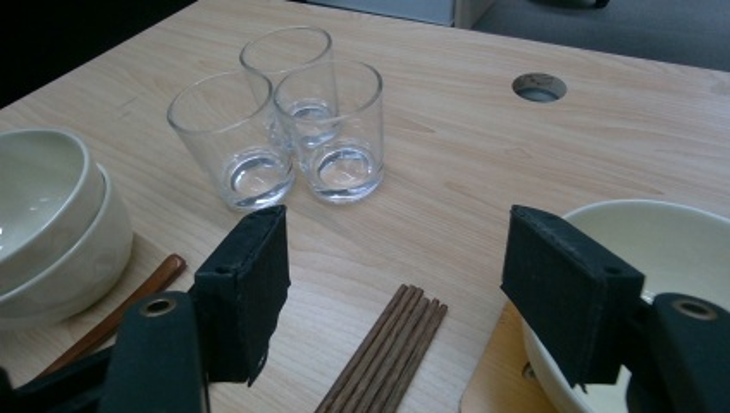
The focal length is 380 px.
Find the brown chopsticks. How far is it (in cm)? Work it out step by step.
Location: (388, 353)
Edges: (359, 344), (410, 379)
Size in pixels = sqrt((410 - 359)**2 + (379 - 344)**2) = 62 px
True size ~ 3.4 cm
Depth = focal length * true size / size in pixels = 380 * 3.4 / 62 = 20.8 cm
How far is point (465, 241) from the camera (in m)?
0.259
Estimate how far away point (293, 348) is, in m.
0.225
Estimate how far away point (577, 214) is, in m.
0.182
